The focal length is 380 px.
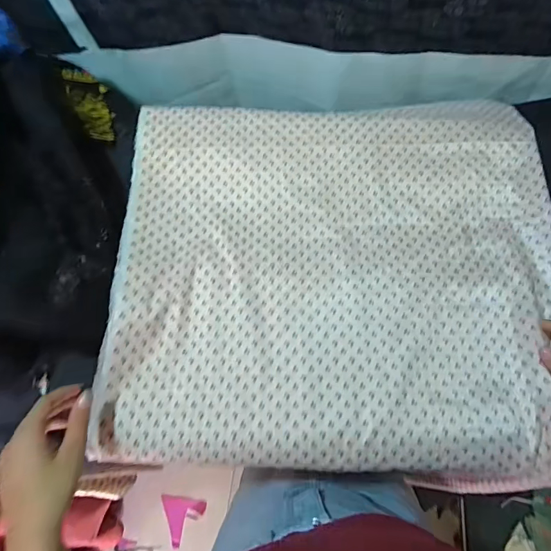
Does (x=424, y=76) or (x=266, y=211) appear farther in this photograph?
(x=424, y=76)

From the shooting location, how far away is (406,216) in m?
0.51

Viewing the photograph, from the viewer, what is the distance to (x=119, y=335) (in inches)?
17.81

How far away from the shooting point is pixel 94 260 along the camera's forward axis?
1.581ft

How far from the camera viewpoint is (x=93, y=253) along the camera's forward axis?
48.1 centimetres

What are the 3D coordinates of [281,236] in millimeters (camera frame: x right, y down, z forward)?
(11, -54, 517)

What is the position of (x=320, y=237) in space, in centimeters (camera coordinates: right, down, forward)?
(6.3, -5.3, 50.9)

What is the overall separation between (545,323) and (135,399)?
1.547 ft

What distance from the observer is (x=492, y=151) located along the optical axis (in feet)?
1.69

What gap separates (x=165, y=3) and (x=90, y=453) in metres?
0.64

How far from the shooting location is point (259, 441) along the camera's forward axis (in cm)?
42.7

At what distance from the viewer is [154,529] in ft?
3.85

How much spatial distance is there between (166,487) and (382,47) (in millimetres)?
1256

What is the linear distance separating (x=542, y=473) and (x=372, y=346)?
21.8 cm

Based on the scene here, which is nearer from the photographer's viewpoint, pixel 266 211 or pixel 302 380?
pixel 302 380

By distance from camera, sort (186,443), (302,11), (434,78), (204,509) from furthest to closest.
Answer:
1. (204,509)
2. (434,78)
3. (302,11)
4. (186,443)

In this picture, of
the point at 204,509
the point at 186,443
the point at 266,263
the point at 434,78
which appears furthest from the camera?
the point at 204,509

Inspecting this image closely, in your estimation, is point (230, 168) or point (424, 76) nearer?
point (230, 168)

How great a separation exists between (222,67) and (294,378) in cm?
62.6

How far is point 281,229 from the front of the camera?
0.52m

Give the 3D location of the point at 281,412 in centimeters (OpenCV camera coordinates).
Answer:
(0.9, 14.9, 43.4)

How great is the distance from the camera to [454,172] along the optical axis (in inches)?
20.23

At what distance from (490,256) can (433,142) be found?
0.18 meters
